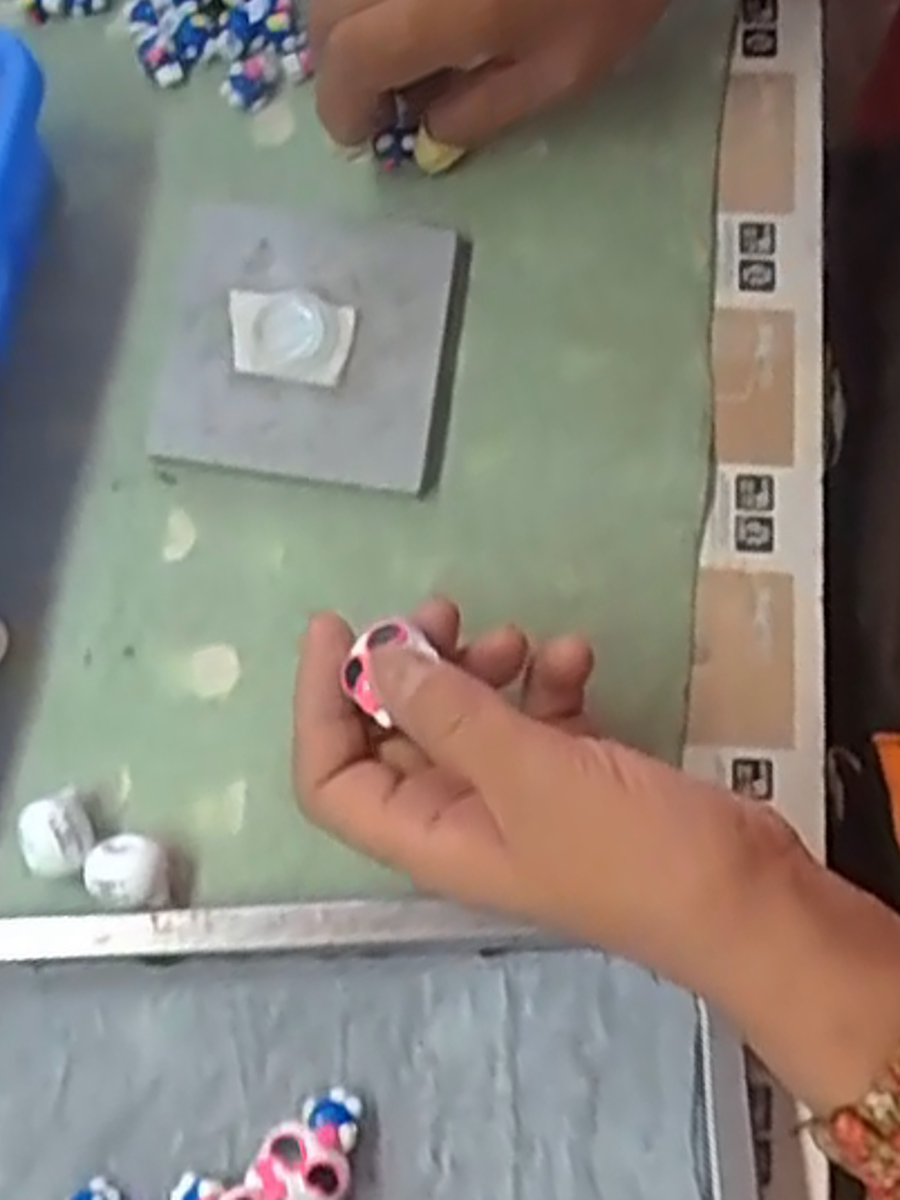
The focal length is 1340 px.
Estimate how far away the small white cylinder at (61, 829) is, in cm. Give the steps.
Edge pixels: (42, 797), (71, 877)
Physical size ≈ 2.7 cm
Size in the image = sqrt((71 - 42)^2 + (877 - 797)^2) = 85 px
Distance from the camera = focal length * physical size / size in the image = 1340 * 2.7 / 85 = 42.6 cm
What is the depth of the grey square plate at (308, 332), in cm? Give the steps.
Edge pixels: (172, 321), (454, 363)
Physical size ≈ 9.9 cm
Size in the image = sqrt((454 - 172)^2 + (363 - 321)^2) = 285 px
Distance from the camera = focal length * physical size / size in the image = 1340 * 9.9 / 285 = 46.5 cm
